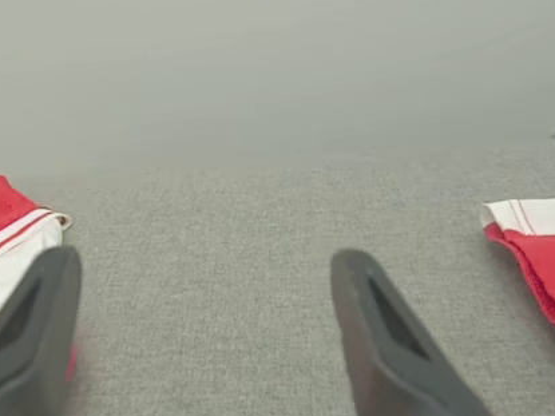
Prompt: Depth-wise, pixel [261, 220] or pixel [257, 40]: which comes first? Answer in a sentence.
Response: Of pixel [261, 220] and pixel [257, 40], the camera is closer to pixel [261, 220].

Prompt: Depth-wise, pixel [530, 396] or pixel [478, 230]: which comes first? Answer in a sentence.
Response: Of pixel [530, 396] and pixel [478, 230], the camera is closer to pixel [530, 396].

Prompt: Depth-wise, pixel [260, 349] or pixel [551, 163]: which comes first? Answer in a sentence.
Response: Of pixel [260, 349] and pixel [551, 163], the camera is closer to pixel [260, 349].

